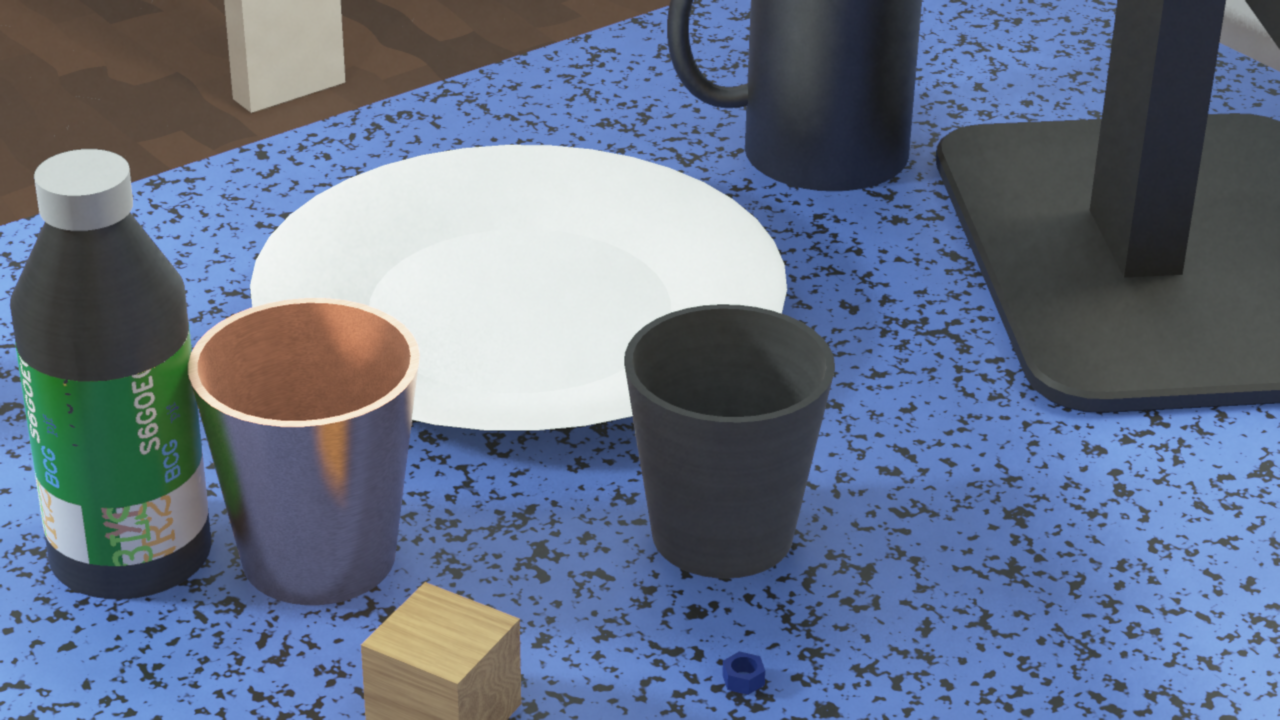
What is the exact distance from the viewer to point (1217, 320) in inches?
39.52

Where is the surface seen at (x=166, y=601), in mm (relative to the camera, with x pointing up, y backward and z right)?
(-84, -864, -164)

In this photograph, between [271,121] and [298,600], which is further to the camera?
[271,121]

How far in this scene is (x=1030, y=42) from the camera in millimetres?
1230

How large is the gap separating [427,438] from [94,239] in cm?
18.6

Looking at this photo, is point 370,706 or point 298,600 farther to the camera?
point 298,600

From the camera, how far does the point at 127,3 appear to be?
2.81 meters

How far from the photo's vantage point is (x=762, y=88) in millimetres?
1097

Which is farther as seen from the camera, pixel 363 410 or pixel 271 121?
pixel 271 121

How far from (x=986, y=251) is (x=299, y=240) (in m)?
0.29

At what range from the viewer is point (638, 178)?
1079mm

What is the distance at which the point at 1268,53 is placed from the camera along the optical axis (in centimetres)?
132.0

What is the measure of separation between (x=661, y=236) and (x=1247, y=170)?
26.8 cm

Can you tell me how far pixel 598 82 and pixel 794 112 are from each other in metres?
0.14

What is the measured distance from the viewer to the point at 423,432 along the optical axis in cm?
95.0

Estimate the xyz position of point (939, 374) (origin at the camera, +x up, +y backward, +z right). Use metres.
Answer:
(-0.006, -0.987, 0.119)

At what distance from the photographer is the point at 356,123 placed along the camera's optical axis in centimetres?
115.2
